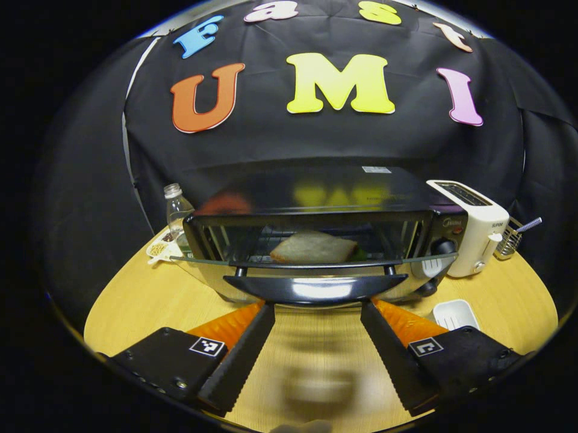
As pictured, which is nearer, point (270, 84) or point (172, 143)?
point (270, 84)

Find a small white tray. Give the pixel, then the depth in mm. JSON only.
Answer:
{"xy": [455, 313], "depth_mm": 155}

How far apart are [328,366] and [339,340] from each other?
48 mm

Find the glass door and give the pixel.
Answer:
[310,262]

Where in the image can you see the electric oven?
[323,240]

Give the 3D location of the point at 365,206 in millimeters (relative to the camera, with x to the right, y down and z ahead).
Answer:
(70, -11, 166)

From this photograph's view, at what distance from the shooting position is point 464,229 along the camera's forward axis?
0.144 m

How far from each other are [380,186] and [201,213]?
21.1cm

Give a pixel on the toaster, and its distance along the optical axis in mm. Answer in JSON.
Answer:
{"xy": [471, 227], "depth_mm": 188}

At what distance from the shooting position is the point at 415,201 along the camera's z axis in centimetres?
16.8

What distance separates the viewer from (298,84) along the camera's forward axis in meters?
0.440

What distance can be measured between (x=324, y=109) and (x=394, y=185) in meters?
0.398

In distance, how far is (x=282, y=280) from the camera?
127 mm

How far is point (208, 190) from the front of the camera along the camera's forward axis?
2.028ft

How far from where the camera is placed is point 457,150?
0.431m

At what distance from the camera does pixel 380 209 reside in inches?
6.22

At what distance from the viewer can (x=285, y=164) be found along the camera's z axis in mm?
548

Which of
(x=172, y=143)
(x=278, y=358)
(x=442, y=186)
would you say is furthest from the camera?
(x=172, y=143)

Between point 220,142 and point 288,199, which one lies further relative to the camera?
point 220,142

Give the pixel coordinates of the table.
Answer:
(310,385)

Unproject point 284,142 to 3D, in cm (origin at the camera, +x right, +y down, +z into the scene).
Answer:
(-2.0, -24.3, 52.4)

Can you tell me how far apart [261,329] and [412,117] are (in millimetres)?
672
